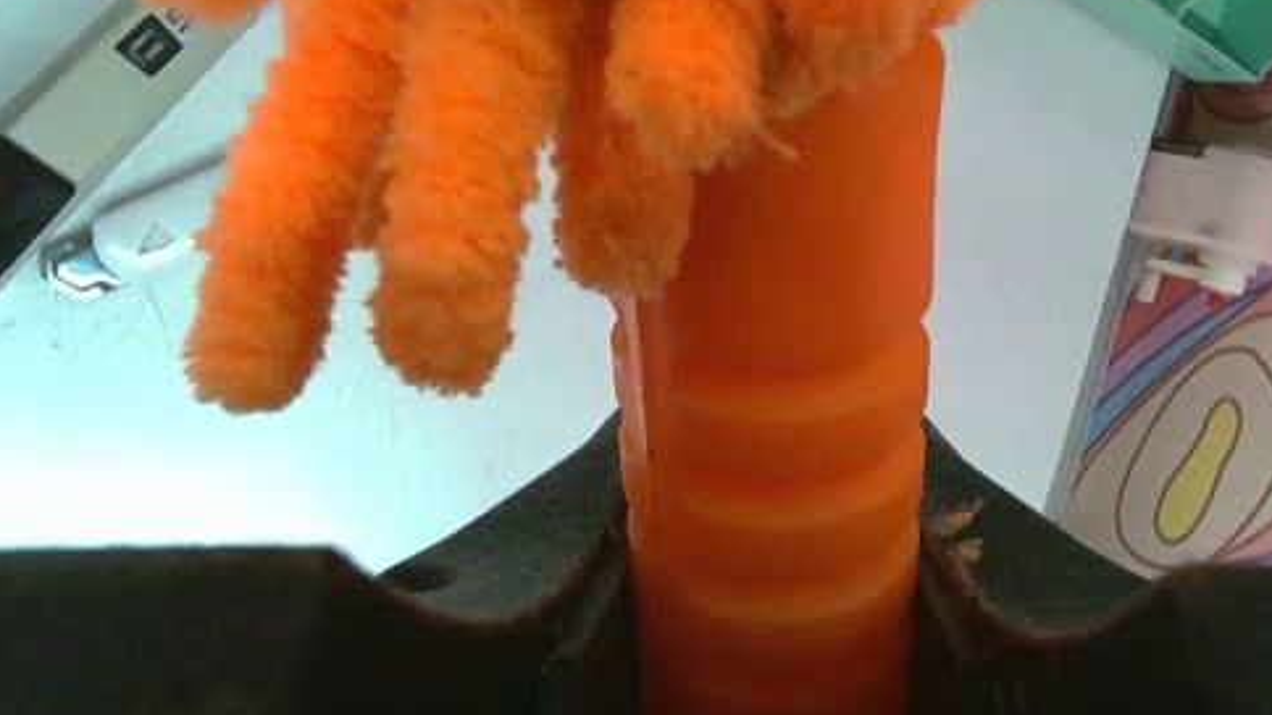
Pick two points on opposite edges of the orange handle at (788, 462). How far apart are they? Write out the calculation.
Actual span ≈ 2.4 cm
Endpoints: (623, 454), (919, 469)
Span in the image = √((919 - 623)² + (469 - 454)²) = 296 px
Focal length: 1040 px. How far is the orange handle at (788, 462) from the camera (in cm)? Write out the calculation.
Depth = focal length · actual span / span in the image = 1040 · 2.4 / 296 = 8.4 cm
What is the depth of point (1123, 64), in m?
0.604
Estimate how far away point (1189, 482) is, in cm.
62.6
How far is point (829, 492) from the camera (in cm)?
8.0
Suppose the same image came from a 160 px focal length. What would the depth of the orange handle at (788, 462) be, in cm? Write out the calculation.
Depth = focal length · actual span / span in the image = 160 · 2.4 / 296 = 1.3 cm
